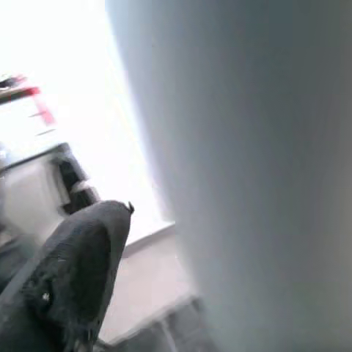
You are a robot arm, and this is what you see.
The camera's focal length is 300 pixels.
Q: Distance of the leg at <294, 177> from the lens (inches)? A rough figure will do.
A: 2 inches
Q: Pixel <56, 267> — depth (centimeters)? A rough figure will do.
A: 6 centimeters
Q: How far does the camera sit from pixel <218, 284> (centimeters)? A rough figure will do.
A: 7 centimeters
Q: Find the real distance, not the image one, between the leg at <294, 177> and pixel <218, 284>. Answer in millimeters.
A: 36 millimeters
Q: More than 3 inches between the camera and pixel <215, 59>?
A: No
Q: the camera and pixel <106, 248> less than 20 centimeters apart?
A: Yes
